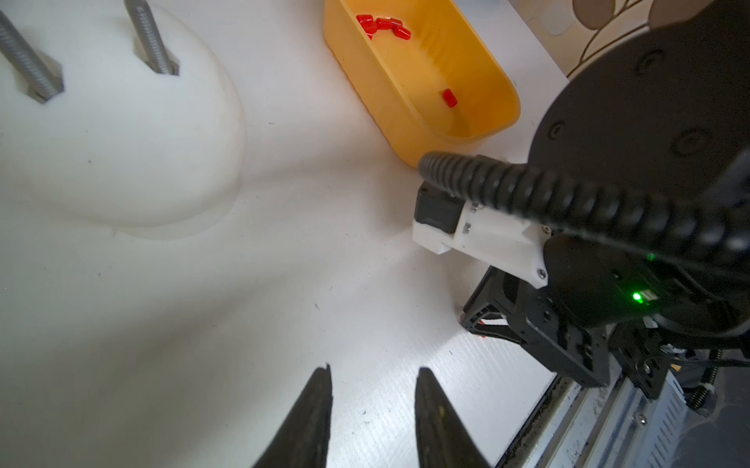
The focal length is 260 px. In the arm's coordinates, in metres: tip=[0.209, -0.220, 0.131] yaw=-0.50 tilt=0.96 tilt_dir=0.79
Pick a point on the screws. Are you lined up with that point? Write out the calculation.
Screws: at (151, 40)
Where the gripper would land if it went straight down: (317, 372)
Offset right in the picture ~ -0.102 m
Offset up in the picture ~ 0.121 m
Picture right, in the arm's axes = (cos(yaw), sin(yaw)) = (cos(-0.50), sin(-0.50)) = (0.878, -0.479)
Picture up, in the arm's axes = (-sin(yaw), cos(yaw)) = (0.479, 0.878)
Move = offset right * picture right + offset up * picture up = -0.102 * (0.878, -0.479) + 0.121 * (0.479, 0.878) = (-0.032, 0.155) m
New position = tip + move = (0.209, -0.220) + (-0.032, 0.155) = (0.177, -0.065) m
Distance to move = sqrt((-0.032)**2 + 0.155**2) = 0.158 m
Lined up (within 0.02 m)? 0.158 >= 0.02, so no
